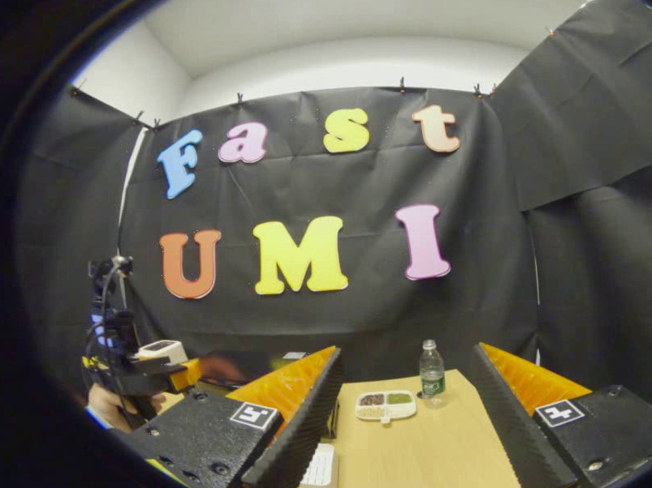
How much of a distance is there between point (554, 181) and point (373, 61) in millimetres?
1240

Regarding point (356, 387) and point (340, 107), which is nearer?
point (356, 387)

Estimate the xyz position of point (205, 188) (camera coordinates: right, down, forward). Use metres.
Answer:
(-0.548, -0.270, 1.057)

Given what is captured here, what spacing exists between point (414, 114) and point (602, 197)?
87.0cm

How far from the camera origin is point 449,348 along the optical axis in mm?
830

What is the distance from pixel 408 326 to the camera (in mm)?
860

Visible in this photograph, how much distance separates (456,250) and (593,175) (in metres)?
0.608

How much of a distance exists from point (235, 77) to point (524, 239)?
1.877m

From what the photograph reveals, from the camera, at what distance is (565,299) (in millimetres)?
631

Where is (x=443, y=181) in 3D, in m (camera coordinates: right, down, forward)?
(0.454, -0.289, 0.938)

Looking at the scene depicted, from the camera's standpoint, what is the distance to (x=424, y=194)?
951 millimetres

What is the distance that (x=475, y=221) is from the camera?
2.997ft

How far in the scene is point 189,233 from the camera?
102.4cm

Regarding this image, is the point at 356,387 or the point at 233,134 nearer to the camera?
the point at 356,387

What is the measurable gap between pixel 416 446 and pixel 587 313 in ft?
2.455

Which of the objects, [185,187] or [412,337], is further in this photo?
[185,187]

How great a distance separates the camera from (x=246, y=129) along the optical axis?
108.8 centimetres

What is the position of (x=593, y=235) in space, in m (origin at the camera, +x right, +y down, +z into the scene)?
(0.815, -0.037, 0.499)

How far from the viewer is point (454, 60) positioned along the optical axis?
1.063m

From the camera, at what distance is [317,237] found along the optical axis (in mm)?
973

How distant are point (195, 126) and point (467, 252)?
4.699 feet
